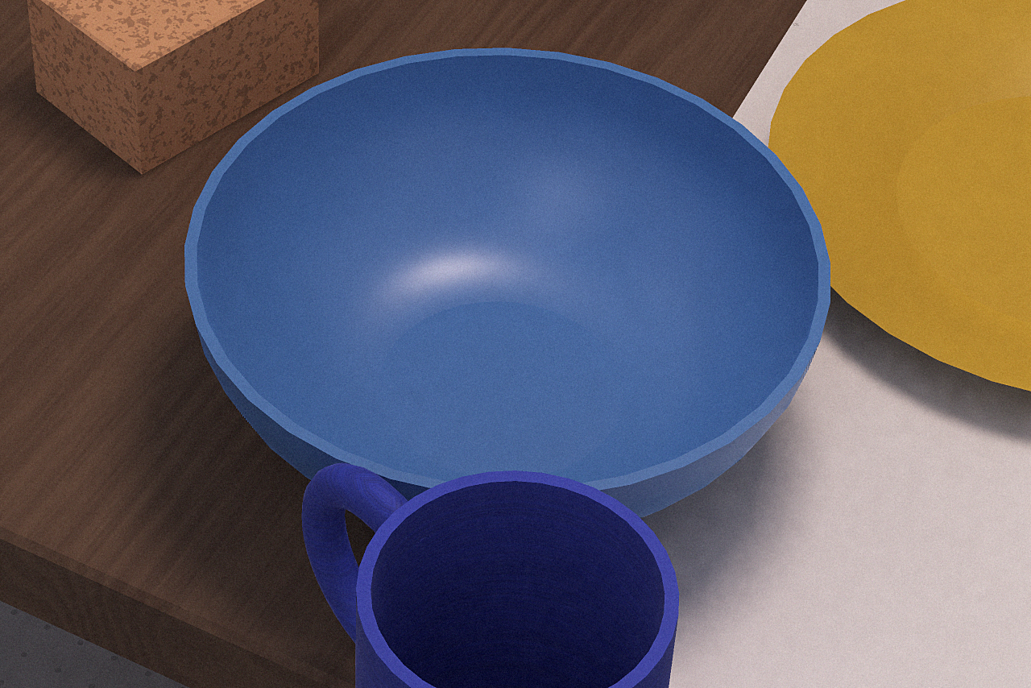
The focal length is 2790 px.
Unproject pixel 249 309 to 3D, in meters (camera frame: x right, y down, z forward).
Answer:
(-0.067, -0.009, 0.705)

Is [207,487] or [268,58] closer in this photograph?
[207,487]

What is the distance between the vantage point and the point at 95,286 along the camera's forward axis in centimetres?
74.2

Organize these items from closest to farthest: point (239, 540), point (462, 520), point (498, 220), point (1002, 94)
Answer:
point (462, 520) → point (239, 540) → point (498, 220) → point (1002, 94)

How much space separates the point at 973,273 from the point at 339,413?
17.9 cm

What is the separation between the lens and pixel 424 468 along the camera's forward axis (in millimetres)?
696

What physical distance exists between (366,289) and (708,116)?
0.330 ft

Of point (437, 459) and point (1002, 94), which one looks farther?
point (1002, 94)

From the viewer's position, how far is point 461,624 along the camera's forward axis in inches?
24.68

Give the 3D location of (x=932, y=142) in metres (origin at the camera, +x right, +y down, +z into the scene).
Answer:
(0.118, -0.057, 0.791)

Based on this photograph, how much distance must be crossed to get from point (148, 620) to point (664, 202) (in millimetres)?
178

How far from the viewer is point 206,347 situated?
65.9 cm

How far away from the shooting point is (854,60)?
79.9 cm

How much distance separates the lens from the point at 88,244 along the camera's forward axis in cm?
75.4

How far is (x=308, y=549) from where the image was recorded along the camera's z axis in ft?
2.083

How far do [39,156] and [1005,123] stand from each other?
27.4cm

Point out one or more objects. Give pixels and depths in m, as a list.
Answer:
- mug (494, 582): 0.619 m

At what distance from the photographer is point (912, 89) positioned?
0.799 meters
